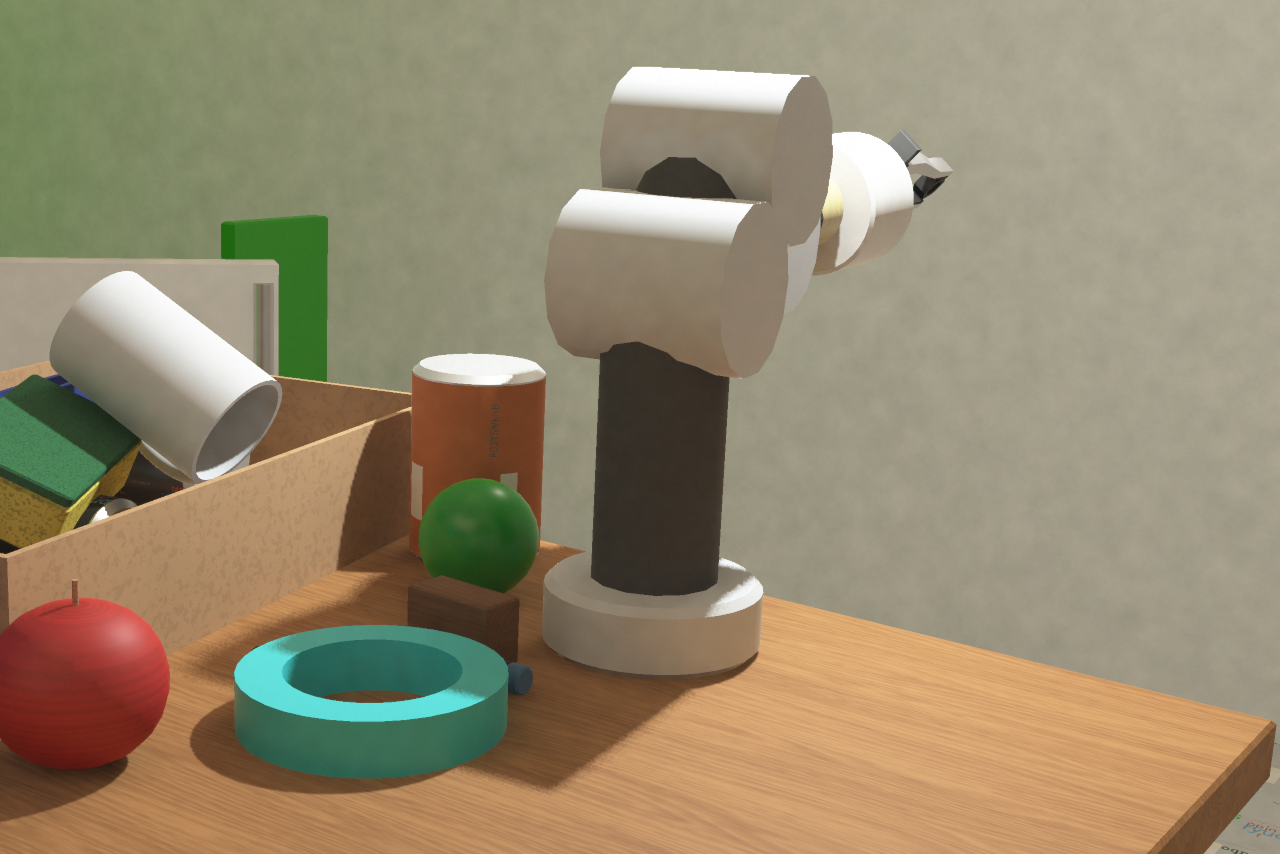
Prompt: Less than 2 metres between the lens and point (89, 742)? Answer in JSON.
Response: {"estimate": true}

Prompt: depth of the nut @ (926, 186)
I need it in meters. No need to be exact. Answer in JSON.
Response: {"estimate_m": 1.16}

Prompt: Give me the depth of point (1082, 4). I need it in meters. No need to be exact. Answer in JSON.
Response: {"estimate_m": 3.05}

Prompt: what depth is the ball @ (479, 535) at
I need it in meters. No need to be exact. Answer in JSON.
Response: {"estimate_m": 0.88}

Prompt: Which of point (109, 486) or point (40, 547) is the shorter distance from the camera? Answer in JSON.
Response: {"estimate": "point (40, 547)"}

